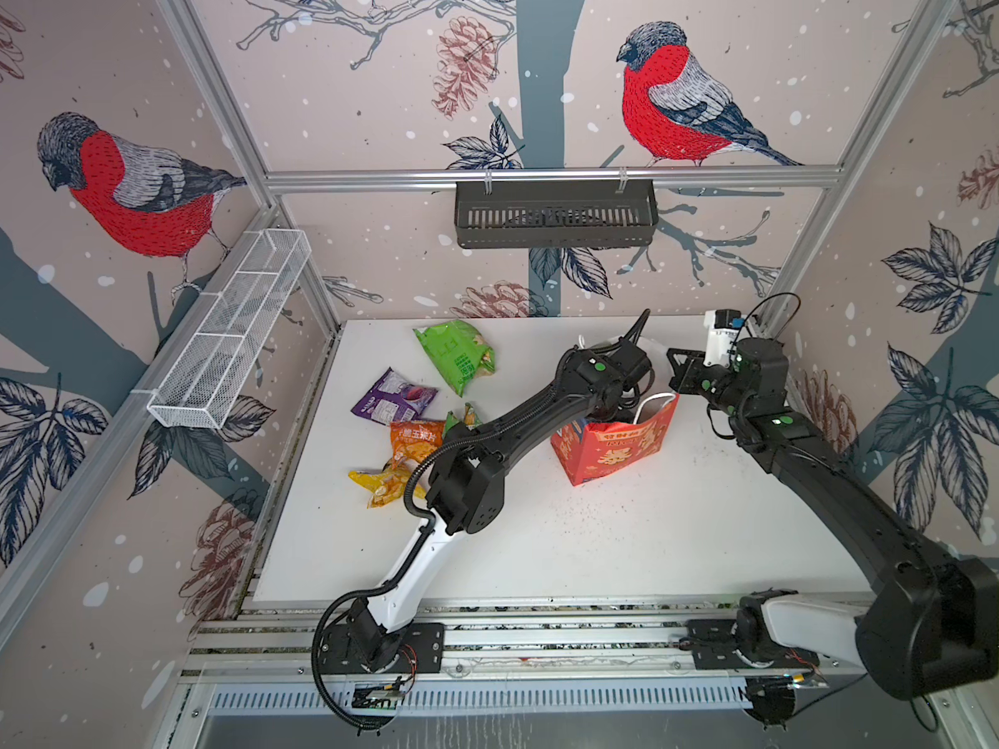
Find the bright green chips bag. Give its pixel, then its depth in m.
(463, 354), 1.064 m
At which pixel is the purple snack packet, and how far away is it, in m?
(391, 400), 1.020 m
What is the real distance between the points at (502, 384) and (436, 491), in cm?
50.9
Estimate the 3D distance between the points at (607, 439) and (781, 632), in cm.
34.9
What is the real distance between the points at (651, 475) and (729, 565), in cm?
20.9
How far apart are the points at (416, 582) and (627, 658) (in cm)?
38.4
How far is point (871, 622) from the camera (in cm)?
43.5
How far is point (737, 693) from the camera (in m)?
0.71
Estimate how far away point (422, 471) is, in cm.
49.5
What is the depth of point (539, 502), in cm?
90.3
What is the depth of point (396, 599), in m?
0.62
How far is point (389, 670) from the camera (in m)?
0.72
